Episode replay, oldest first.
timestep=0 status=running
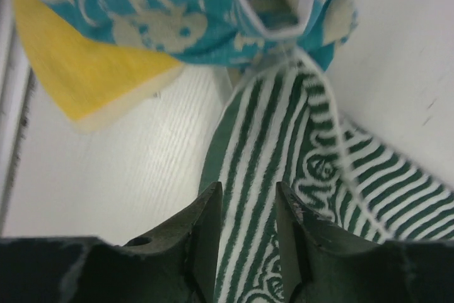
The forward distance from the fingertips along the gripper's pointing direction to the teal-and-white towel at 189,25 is 10.2 centimeters.
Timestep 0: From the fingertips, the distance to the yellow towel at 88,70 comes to 17.1 centimeters.
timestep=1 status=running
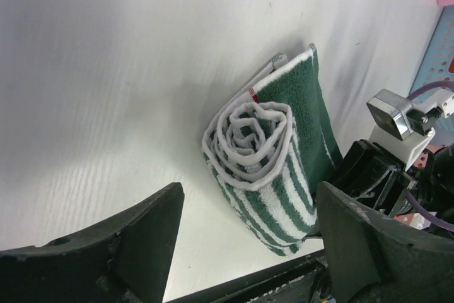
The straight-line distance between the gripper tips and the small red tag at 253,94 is 8.7 centimeters.
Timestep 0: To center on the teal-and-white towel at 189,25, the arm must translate left.
